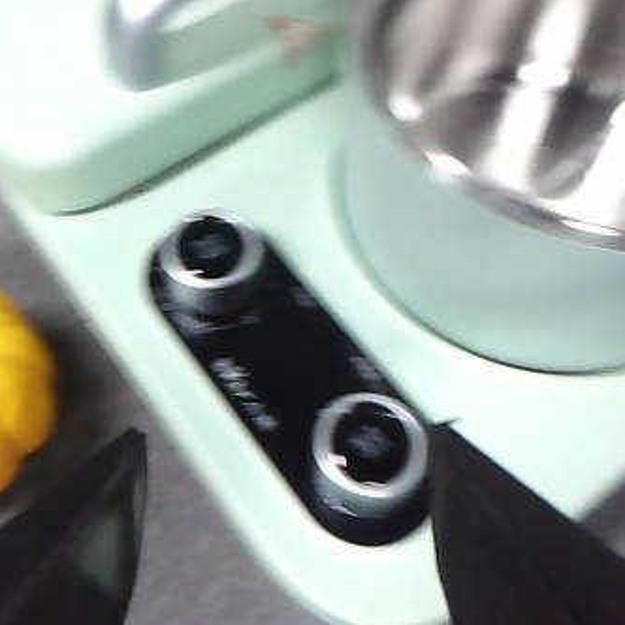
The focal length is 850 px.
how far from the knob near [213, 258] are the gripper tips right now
17.2 centimetres.
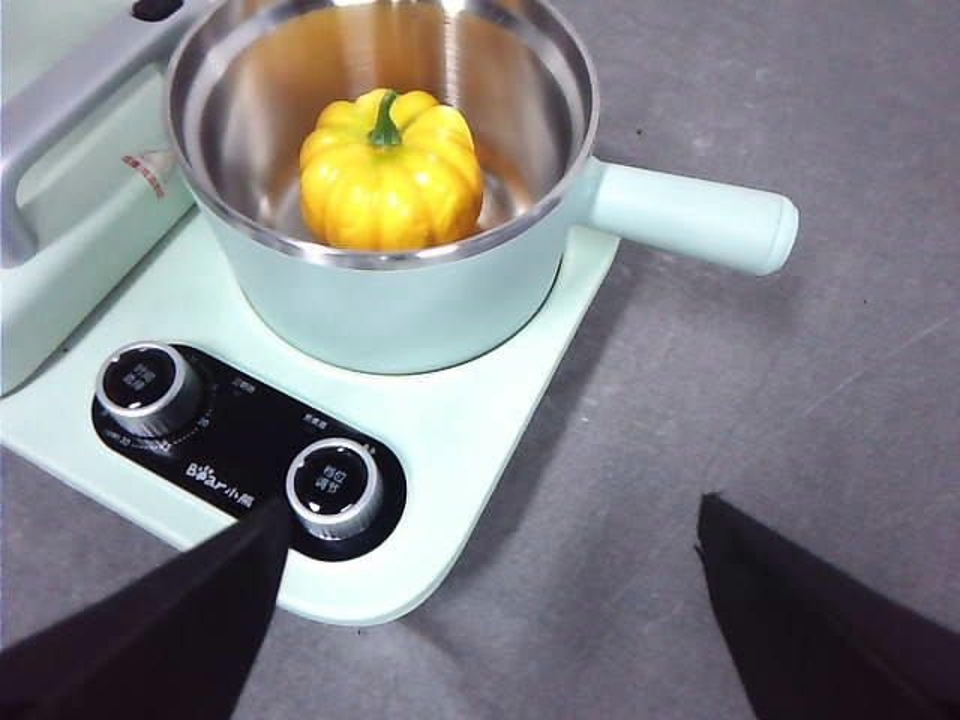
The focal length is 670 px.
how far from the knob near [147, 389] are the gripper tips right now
19.1 centimetres.
